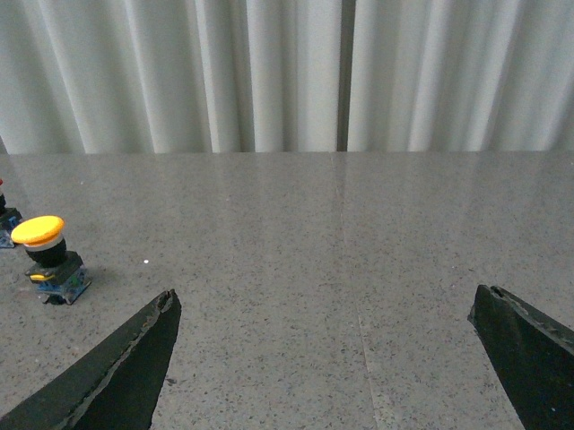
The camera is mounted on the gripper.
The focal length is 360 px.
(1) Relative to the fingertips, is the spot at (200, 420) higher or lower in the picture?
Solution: Lower
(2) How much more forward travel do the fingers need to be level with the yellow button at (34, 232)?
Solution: 17.1 centimetres
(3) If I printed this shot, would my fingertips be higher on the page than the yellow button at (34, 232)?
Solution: No
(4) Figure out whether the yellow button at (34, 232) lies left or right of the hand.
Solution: Left
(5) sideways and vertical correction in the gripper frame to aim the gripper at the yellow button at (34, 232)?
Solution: 21.8 centimetres to the left; 8.6 centimetres down
